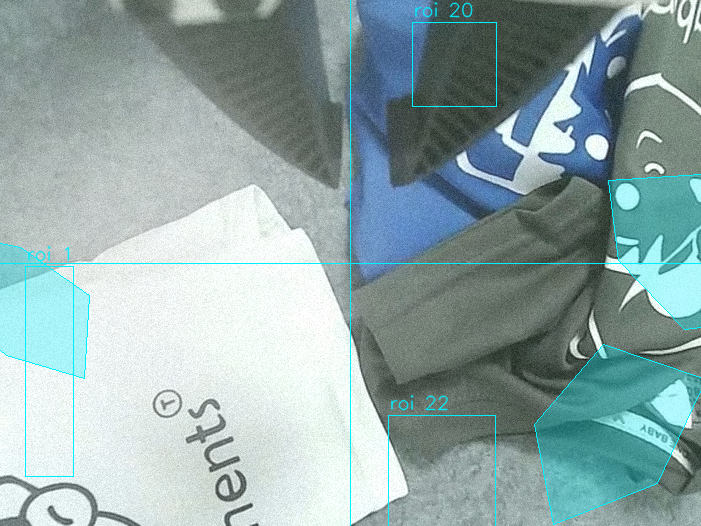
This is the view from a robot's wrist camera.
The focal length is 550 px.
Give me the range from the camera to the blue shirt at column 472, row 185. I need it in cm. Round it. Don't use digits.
Twenty-four centimetres.

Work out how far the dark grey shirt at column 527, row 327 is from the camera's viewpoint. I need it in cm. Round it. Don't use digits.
Twenty-three centimetres.

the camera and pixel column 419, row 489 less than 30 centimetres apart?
Yes.

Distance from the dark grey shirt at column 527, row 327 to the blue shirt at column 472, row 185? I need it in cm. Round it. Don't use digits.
Six centimetres.

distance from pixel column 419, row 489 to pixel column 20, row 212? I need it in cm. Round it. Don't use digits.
Twenty-two centimetres.

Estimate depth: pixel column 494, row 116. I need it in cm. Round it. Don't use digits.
Eleven centimetres.

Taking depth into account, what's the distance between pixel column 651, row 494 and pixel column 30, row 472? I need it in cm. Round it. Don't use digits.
Twenty-eight centimetres.

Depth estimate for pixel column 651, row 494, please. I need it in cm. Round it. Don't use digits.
Twenty-seven centimetres.

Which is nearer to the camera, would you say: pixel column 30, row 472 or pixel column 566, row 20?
Pixel column 566, row 20.

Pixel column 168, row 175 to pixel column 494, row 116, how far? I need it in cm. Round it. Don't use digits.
Nineteen centimetres.

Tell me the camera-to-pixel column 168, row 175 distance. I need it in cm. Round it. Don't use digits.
Twenty-six centimetres.

